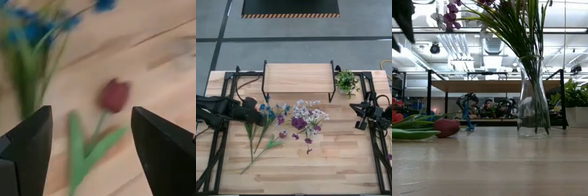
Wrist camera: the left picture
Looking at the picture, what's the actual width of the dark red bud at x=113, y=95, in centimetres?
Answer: Around 4.5 centimetres
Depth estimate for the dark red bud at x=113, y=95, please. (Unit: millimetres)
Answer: Around 356 millimetres
